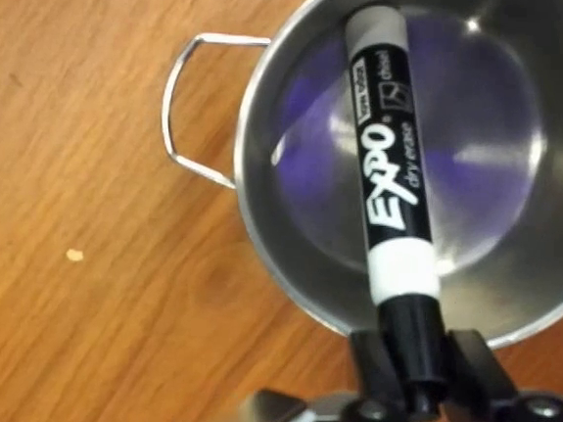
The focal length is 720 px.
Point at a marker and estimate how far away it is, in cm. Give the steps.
Location: (402, 270)
Edges: (363, 215), (427, 207)
Span in the image = sqrt((427 - 363)^2 + (215 - 207)^2) = 64 px
Actual span ≈ 1.5 cm
Distance = focal length * actual span / span in the image = 720 * 1.5 / 64 = 16.9 cm
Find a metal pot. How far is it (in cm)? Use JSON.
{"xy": [533, 107], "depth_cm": 20.7}
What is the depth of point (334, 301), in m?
0.198
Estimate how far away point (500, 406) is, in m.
0.134
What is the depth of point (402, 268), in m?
0.165
